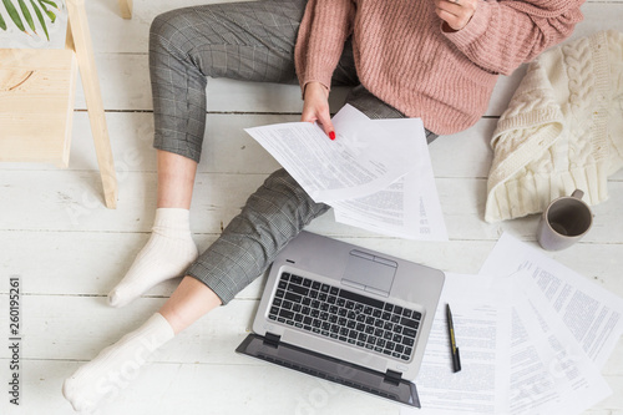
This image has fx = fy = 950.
### Camera-to-laptop keyboard at 345,315 range? Use metres. No need to be exact.
1.9 metres

### Determine the distance from the silver laptop at 348,317 to point 528,273. Use metres. No need to be exact.
0.4 metres

### please estimate depth for point 151,252
Use metres. No need to be exact.
1.9 metres

